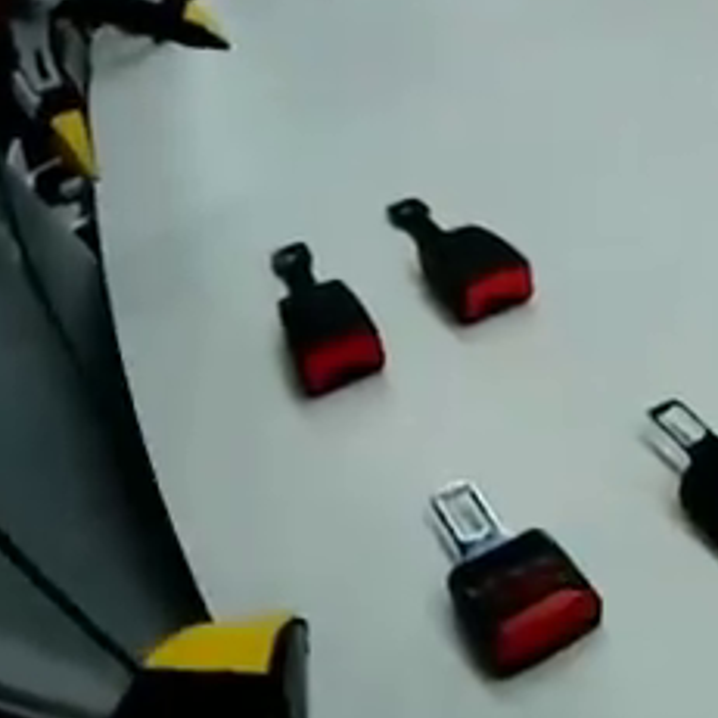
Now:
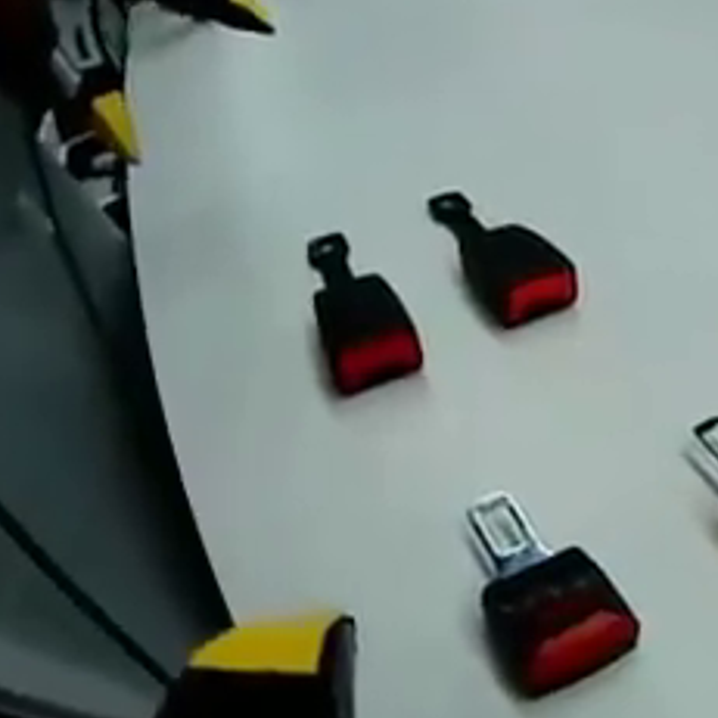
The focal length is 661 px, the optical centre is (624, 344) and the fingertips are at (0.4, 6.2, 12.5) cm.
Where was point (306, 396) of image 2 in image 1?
[273, 399]
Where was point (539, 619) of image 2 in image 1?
[502, 600]
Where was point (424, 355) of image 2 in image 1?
[386, 355]
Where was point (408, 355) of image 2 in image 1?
[371, 356]
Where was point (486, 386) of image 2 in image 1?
[447, 381]
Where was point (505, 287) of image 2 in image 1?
[462, 285]
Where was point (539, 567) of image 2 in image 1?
[501, 549]
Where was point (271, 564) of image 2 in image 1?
[244, 558]
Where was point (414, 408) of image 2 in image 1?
[378, 406]
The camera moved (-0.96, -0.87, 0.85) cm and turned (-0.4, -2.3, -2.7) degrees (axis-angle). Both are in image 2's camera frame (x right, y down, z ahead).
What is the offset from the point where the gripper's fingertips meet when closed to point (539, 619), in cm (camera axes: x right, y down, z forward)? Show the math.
In image 1: (502, 600)
Lens distortion: too large to triangulate
Estimated depth ≈ 22.4 cm
Right of the camera ≈ -3.1 cm
Down from the camera ≈ 10.0 cm
From the fingertips = (right, down, depth) - fingertips = (-3.1, 10.0, 22.4) - (0.4, 6.2, 12.5) = (-3.5, 3.8, 9.9) cm
Would the fingertips close on that exact spot? no
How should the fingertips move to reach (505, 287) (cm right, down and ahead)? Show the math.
In image 1: (462, 285)
Lens distortion: too large to triangulate
Estimated depth ≈ 36.5 cm
Right of the camera = (x - centre x) * depth / focal length = (505 - 624) * 36.5 / 661 = -6.6 cm
Down from the camera = (y - centre y) * depth / focal length = (287 - 344) * 36.5 / 661 = -3.1 cm
From the fingertips = (right, down, depth) - fingertips = (-6.6, -3.1, 36.5) - (0.4, 6.2, 12.5) = (-7.0, -9.3, 24.0) cm
Would the fingertips close on that exact spot? no
